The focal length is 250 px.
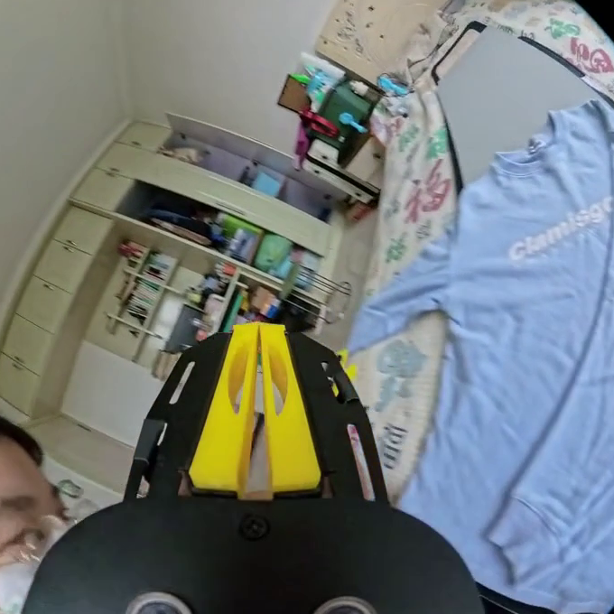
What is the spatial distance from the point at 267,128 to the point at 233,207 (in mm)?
962

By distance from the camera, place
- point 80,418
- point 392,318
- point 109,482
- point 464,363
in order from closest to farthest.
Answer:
1. point 464,363
2. point 392,318
3. point 109,482
4. point 80,418

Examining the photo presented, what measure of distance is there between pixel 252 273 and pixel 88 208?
2.014 m

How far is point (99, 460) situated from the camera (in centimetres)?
155.6

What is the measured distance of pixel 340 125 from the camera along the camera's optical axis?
1.885 m

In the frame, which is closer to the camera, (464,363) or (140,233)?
(464,363)

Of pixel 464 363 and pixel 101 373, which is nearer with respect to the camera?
pixel 464 363

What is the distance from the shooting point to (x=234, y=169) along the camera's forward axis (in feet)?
9.499

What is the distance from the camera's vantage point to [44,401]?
1.591 metres

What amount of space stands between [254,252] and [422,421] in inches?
97.32

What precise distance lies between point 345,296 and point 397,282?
1612 mm

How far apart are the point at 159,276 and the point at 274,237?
1398 millimetres

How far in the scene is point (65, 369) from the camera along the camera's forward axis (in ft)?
6.390

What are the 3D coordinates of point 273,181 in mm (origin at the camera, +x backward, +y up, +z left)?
(-3006, 1582, 369)

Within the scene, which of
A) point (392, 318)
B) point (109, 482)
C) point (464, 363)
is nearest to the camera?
point (464, 363)

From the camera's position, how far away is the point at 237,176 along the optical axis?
2.902 metres

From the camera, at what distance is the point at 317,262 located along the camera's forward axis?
2954 mm

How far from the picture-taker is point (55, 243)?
1.820 m

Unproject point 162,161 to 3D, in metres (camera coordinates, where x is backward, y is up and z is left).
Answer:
(-2.399, 1.752, 1.581)

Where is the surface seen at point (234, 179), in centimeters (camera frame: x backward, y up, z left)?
(-289.2, 160.4, 83.6)

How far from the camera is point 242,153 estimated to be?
109.52 inches

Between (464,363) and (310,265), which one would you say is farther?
(310,265)

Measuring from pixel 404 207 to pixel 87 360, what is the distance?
10.842 feet
